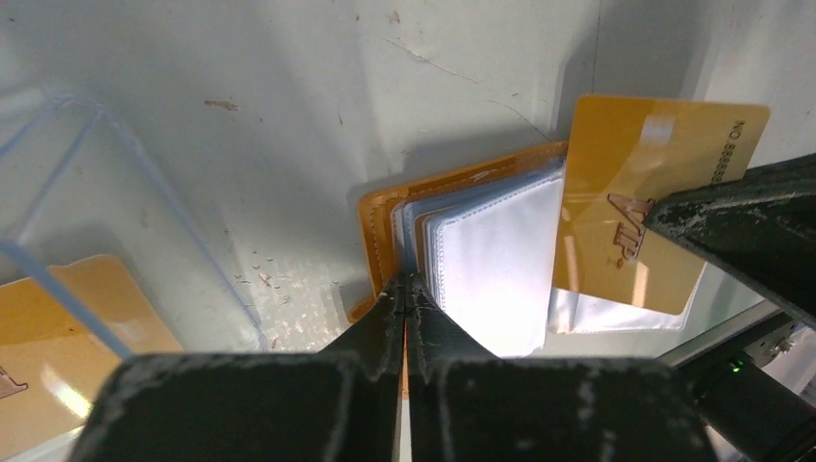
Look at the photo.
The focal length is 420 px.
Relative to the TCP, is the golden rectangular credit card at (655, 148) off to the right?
Yes.
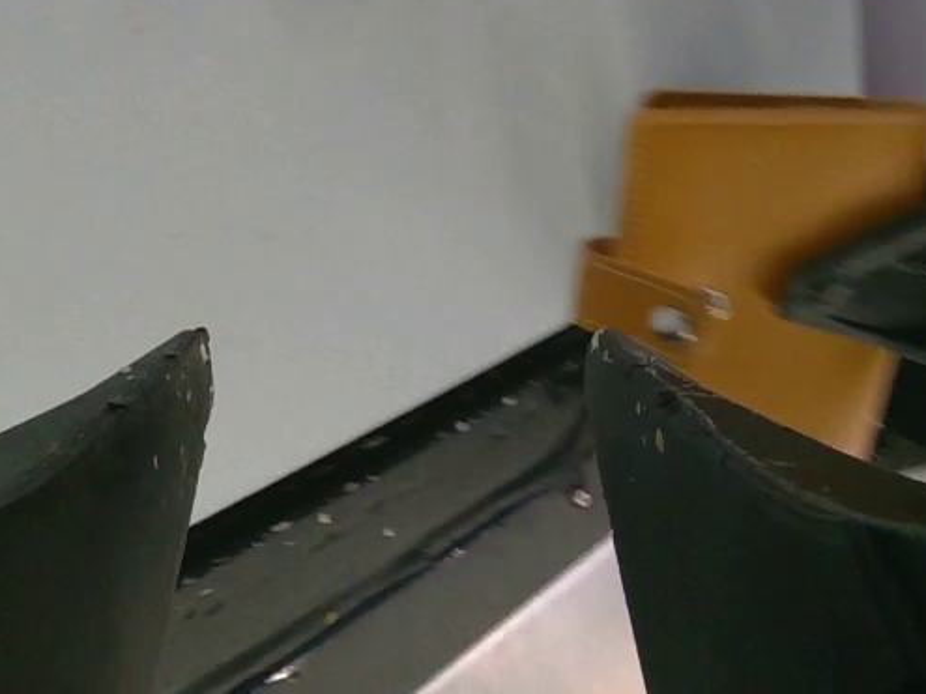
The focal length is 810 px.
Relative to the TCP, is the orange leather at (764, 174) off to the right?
Yes.
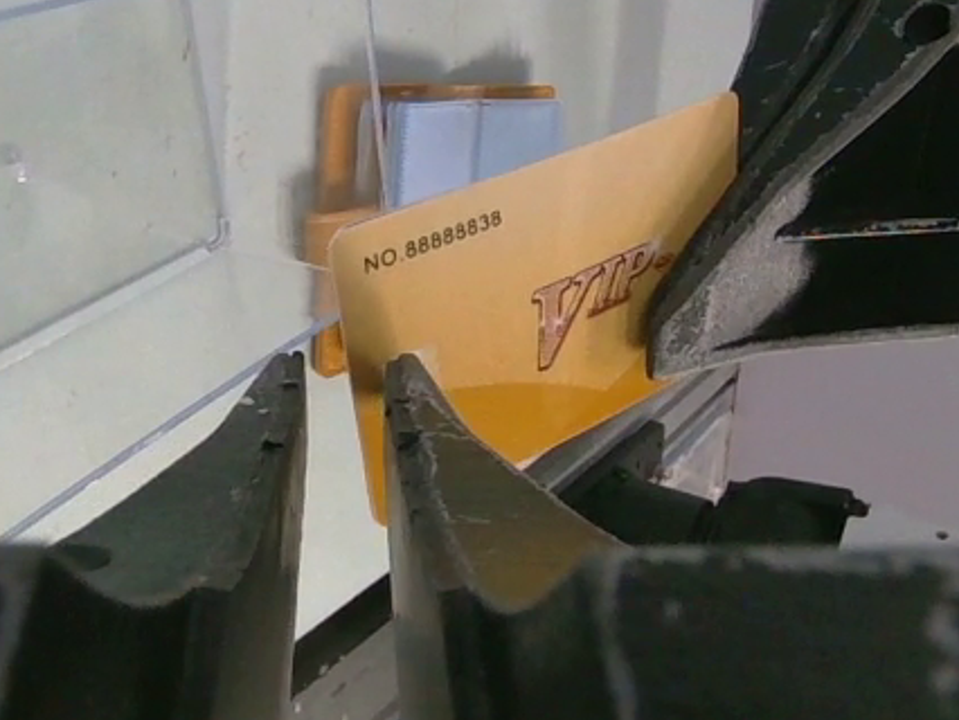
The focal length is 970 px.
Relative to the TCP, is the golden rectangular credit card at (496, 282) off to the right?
Yes.
